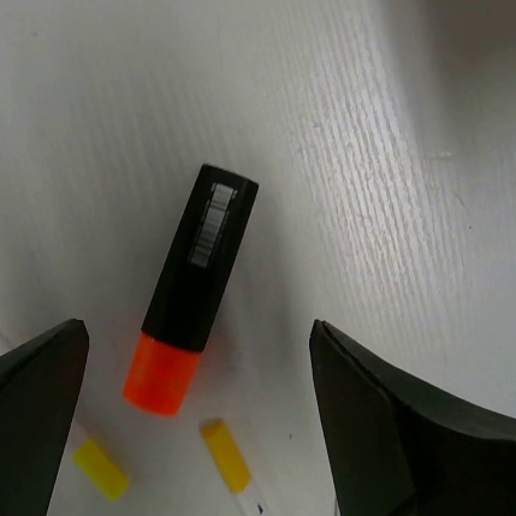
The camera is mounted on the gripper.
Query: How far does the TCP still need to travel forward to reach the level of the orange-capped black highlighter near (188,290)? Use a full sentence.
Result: For the fingertips to be even with the orange-capped black highlighter near (188,290), the arm must advance 3 cm.
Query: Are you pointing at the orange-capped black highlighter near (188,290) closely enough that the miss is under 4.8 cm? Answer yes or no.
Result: Yes.
